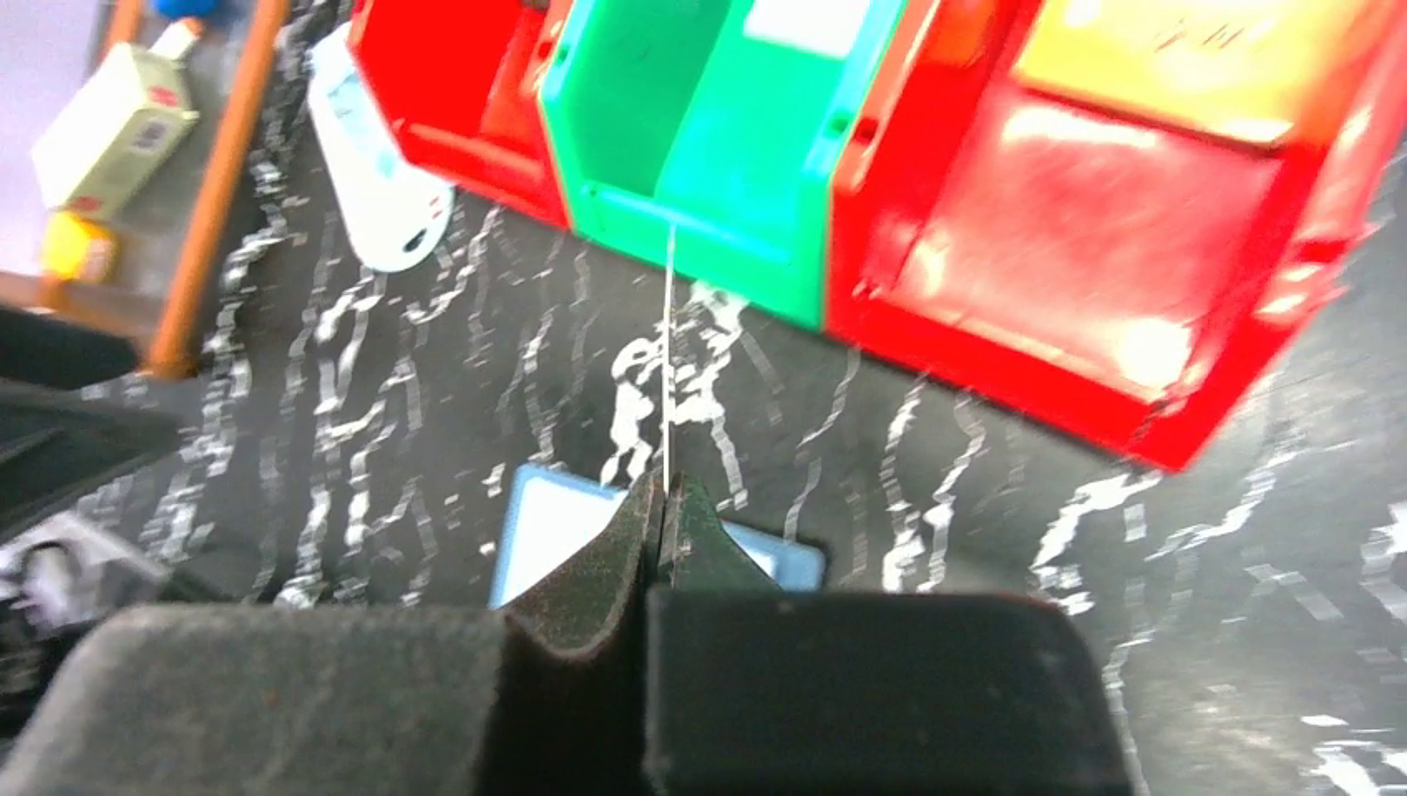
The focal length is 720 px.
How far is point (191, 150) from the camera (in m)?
0.471
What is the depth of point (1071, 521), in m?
0.248
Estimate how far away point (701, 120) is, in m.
0.317
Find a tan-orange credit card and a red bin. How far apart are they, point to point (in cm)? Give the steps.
Tan-orange credit card: pixel (1203, 65), depth ≈ 23.0 cm
Red bin: pixel (1097, 231), depth ≈ 24.9 cm
Offset across the image ≈ 5.5 cm
Depth offset = 24.9 − 23.0 = 1.9 cm
Total distance = √(offset across the image² + depth offset²) = √(5.5² + 1.9²) = 5.8 cm
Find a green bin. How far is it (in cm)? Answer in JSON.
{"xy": [701, 90], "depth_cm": 31.7}
